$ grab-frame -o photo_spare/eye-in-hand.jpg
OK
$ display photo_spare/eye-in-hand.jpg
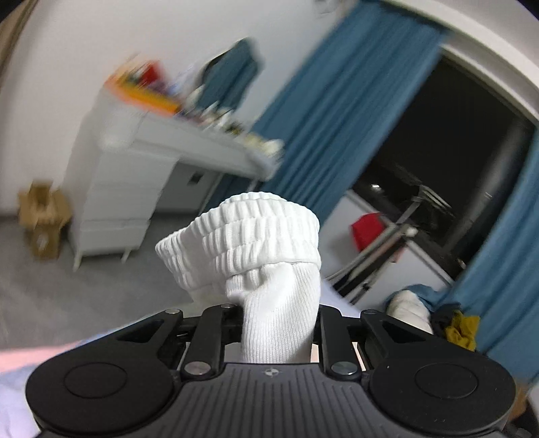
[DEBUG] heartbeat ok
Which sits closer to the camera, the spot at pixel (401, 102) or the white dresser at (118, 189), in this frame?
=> The white dresser at (118, 189) is in front.
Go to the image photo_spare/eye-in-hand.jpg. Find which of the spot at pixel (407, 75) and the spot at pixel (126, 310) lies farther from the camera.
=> Probably the spot at pixel (407, 75).
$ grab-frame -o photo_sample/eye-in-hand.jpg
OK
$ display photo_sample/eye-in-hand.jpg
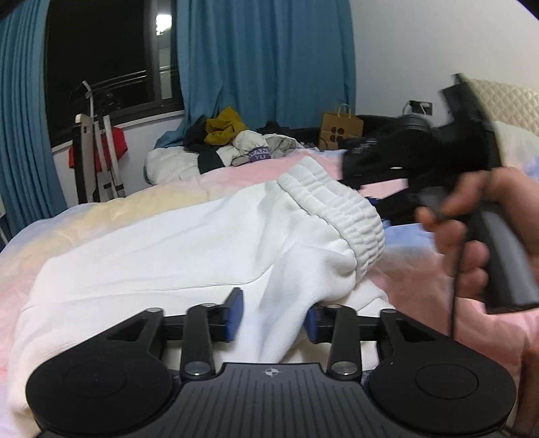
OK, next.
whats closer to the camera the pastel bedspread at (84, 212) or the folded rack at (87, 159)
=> Going with the pastel bedspread.
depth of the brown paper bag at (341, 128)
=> 5 ft.
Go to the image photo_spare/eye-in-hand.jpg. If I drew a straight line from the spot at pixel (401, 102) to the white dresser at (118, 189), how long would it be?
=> About 6 ft apart.
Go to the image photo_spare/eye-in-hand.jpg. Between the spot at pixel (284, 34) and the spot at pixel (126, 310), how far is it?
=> I'd say 6 ft.
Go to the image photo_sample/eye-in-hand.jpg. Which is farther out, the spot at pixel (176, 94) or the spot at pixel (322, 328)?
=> The spot at pixel (176, 94) is the farther one.
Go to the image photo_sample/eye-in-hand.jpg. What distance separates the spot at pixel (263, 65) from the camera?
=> Maybe 5 ft.
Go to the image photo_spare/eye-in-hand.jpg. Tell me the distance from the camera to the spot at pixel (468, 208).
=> Estimated at 5 ft.
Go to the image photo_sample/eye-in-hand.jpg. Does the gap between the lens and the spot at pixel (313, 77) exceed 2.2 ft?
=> Yes
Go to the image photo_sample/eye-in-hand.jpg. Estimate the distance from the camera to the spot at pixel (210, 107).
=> 5 ft.
